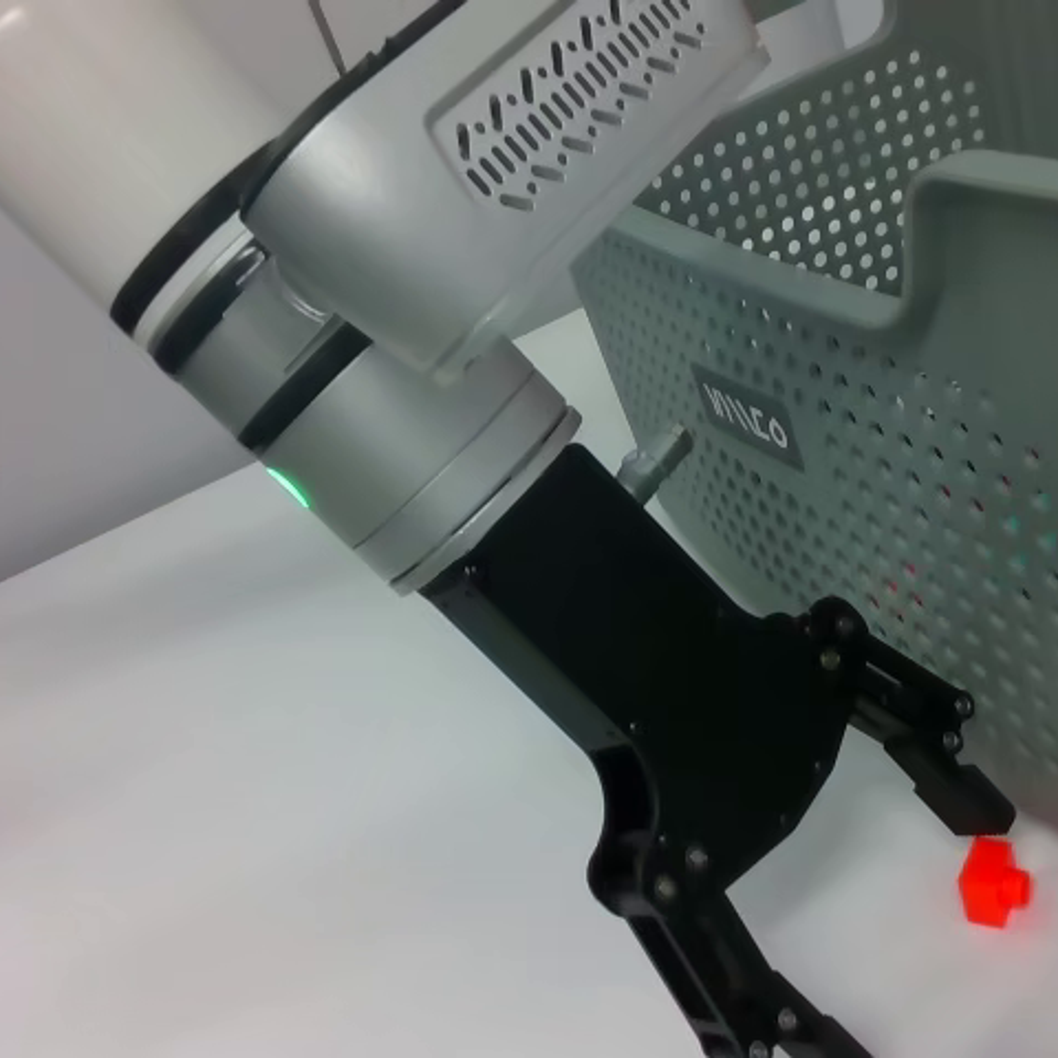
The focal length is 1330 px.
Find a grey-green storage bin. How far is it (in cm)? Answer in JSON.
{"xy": [860, 289], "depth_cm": 28.4}
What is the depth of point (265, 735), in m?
0.505
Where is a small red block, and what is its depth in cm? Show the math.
Pixel: (990, 880)
Edge pixels: (996, 838), (996, 929)
Size in pixels = 929 - 838 = 91 px
Physical size ≈ 2.2 cm
Depth = focal length * physical size / size in pixels = 1330 * 2.2 / 91 = 32.2 cm
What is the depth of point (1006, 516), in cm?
28.0
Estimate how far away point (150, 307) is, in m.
0.233
